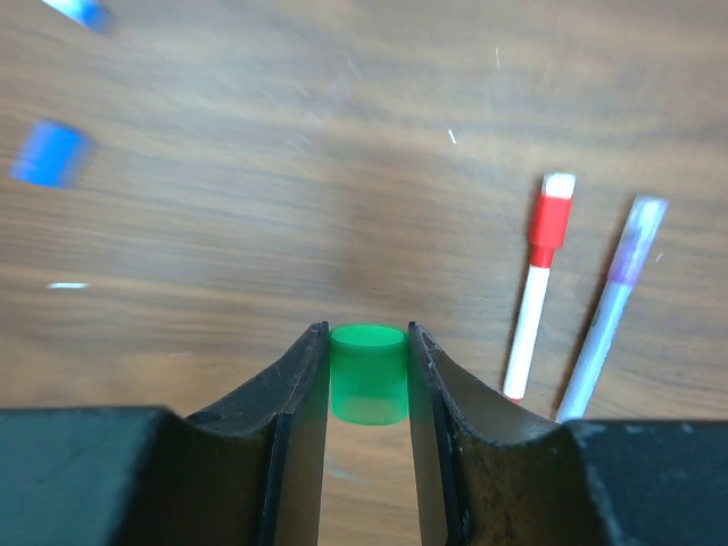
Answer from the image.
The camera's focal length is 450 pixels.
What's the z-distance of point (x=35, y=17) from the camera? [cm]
19.5 cm or so.
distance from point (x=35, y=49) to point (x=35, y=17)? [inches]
approx 0.5 in
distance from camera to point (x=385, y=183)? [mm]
It's 205 mm away.
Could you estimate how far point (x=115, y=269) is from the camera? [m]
0.223 m or so.
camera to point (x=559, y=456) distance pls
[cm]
It's 3.6 cm away.
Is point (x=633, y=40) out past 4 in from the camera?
Yes
